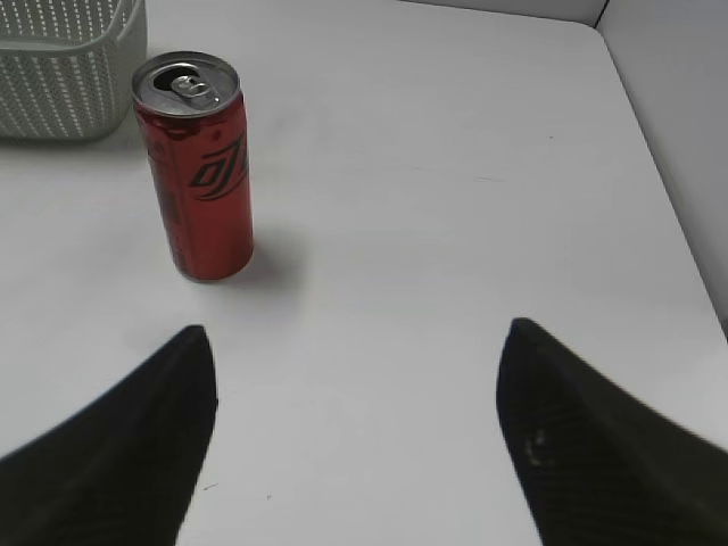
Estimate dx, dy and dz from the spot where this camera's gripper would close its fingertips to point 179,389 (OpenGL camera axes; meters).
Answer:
(-0.031, 0.002, 0.025)

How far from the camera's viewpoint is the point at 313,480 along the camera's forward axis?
0.988ft

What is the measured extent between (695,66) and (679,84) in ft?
0.068

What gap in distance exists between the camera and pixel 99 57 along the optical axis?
0.381 m

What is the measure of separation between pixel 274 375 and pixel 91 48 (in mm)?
247

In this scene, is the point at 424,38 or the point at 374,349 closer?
the point at 374,349

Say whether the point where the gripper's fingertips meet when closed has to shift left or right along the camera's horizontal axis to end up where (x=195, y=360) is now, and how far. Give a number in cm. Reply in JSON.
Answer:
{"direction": "left", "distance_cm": 3.1}

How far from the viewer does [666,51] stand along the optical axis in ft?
1.665

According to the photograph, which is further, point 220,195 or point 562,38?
point 562,38

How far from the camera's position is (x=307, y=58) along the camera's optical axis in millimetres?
547

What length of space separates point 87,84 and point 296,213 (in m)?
0.168

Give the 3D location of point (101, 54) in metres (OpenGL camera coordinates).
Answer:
(-0.179, 0.134, -0.381)

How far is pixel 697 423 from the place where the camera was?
0.340 m

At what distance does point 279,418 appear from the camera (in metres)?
0.321

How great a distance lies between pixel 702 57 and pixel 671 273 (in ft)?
0.612

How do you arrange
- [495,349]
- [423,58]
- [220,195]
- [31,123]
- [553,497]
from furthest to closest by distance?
[423,58] → [31,123] → [495,349] → [220,195] → [553,497]

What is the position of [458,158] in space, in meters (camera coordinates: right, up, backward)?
(0.078, 0.080, -0.474)

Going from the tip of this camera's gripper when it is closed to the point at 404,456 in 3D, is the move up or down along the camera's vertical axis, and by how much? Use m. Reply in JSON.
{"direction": "down", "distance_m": 0.089}

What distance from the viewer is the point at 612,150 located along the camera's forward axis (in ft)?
1.625

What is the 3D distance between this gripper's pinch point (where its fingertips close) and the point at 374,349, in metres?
0.235

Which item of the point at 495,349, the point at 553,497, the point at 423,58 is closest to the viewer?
the point at 553,497

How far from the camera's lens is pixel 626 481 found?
2.87 inches

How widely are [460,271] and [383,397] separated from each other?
0.369 ft

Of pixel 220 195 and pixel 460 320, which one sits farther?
pixel 460 320

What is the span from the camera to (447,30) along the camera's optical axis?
0.600m

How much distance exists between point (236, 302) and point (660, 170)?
386 millimetres

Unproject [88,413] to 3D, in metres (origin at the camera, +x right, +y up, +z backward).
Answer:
(-0.041, -0.024, -0.083)
